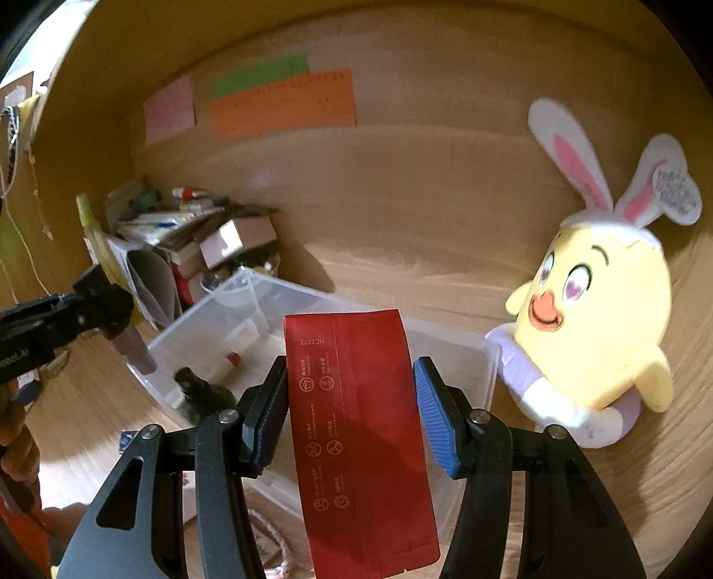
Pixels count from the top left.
[INFO] estimated depth of pixel (435, 76) (cm): 17.9
[INFO] pixel (567, 368) vs pixel (129, 255) nearer: pixel (567, 368)
[INFO] lens-to-pixel (191, 447) distance (cm): 6.4
[INFO] depth of pixel (161, 267) (cm): 28.7
[INFO] camera depth of pixel (395, 192) (cm): 26.4
[INFO] depth at pixel (165, 332) (cm): 20.1
